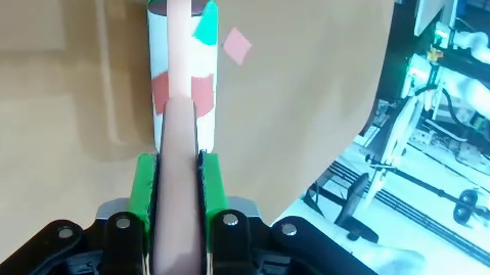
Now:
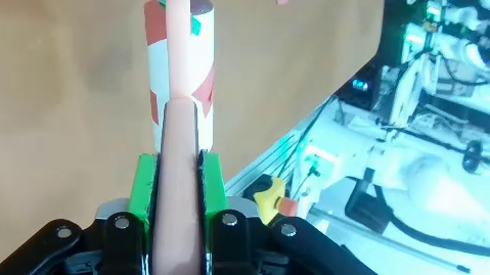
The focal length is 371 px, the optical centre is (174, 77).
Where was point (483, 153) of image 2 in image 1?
[477, 204]
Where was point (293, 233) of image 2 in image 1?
on the gripper
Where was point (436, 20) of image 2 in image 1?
[443, 47]
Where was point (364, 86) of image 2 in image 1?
hidden
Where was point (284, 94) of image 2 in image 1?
hidden
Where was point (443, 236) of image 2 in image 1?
out of view
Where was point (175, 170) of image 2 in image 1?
moved
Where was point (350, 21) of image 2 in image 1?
[328, 116]
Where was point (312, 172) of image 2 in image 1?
hidden
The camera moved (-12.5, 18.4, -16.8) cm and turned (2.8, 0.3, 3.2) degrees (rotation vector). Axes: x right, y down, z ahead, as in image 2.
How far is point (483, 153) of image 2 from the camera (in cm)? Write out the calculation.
Match in image 1: (477, 204)
Lens distortion: too large to triangulate
Depth ~ 138.6 cm
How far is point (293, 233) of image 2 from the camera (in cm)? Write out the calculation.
Match in image 1: it moves with the camera, so can't triangulate
Depth ~ 9.9 cm
